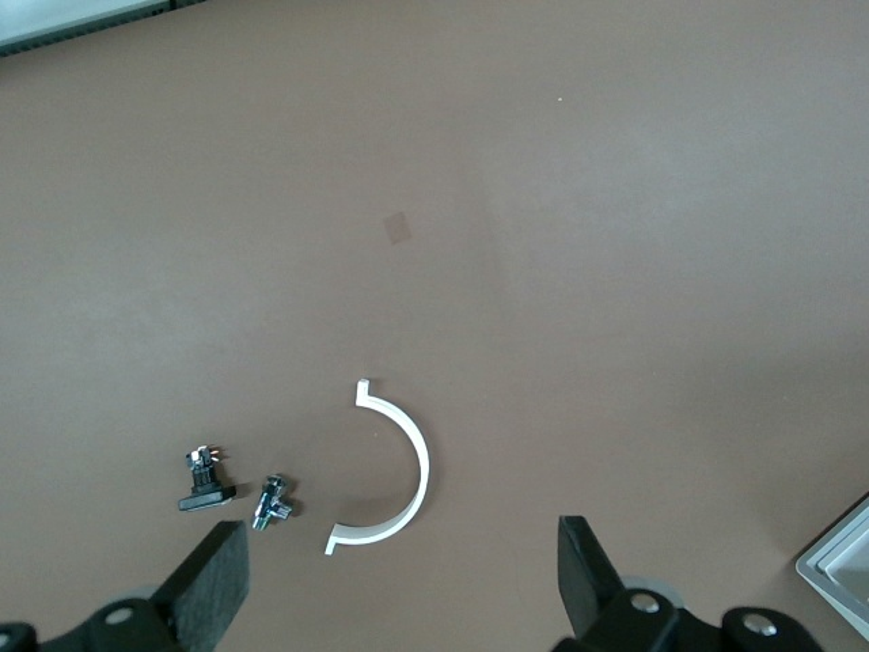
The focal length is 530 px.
So how far away from us is the strip at 424,470 in this picture? Measure in m. Answer in JSON.

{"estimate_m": 0.567}

